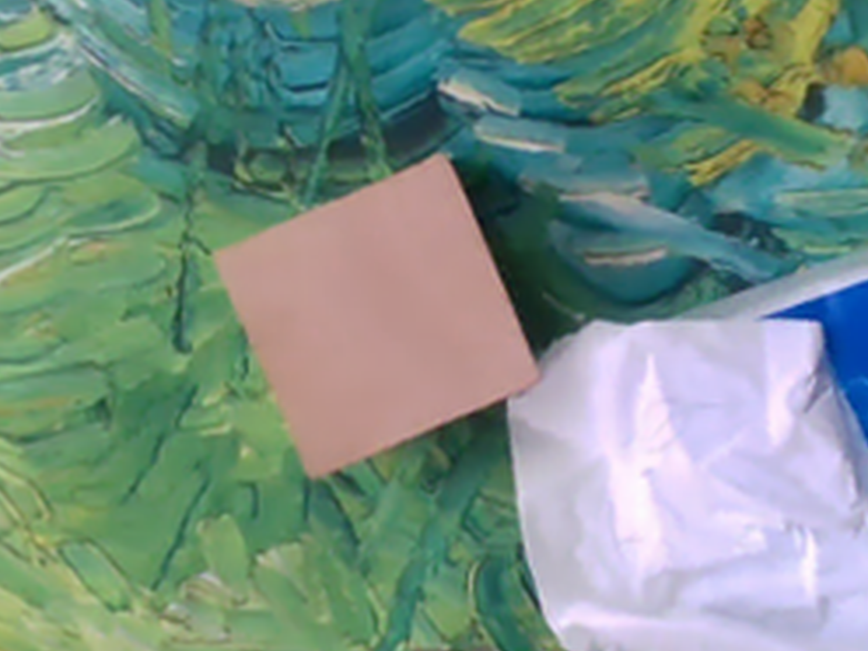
(1) For a two-finger grasp, how wide is the block at x=369, y=288 in metres? No need to be exact.
Solution: 0.06
(2) depth from camera for the block at x=369, y=288
Use metres. No need to be exact.
Solution: 0.37
